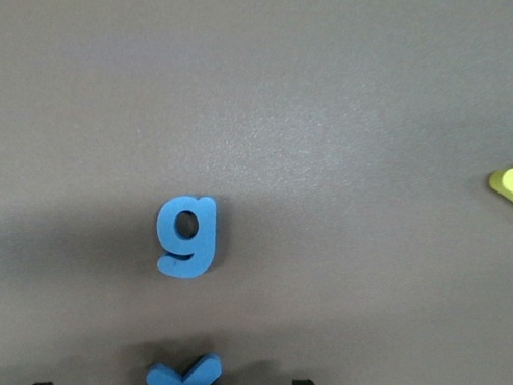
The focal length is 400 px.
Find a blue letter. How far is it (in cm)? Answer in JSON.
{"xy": [190, 255], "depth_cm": 16.2}
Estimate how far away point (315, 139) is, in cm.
15.9
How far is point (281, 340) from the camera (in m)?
0.17
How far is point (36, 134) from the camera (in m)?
0.16
